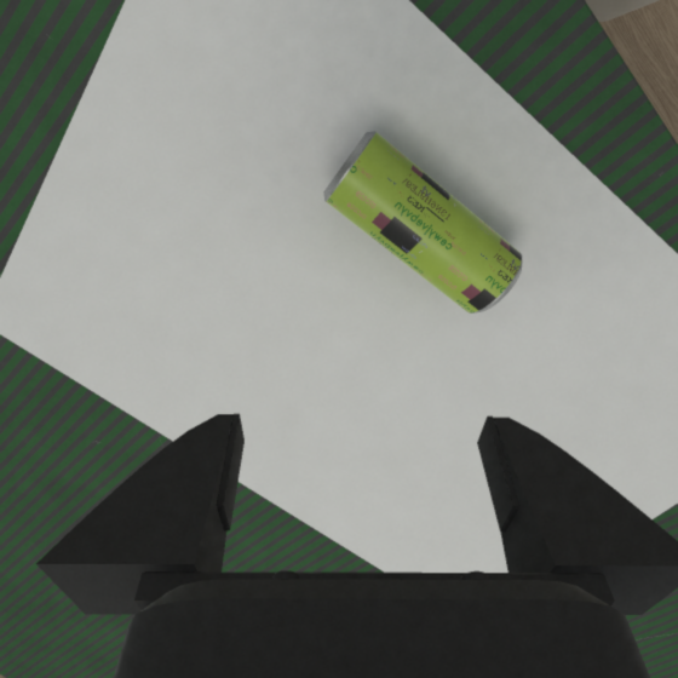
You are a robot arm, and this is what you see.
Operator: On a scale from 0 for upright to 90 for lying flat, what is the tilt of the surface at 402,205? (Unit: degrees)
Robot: 79
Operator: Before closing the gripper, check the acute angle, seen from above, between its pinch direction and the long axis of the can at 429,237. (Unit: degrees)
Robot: 36
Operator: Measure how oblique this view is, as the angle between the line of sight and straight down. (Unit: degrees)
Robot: 26
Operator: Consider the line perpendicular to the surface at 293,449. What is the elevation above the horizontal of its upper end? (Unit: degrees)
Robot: 90
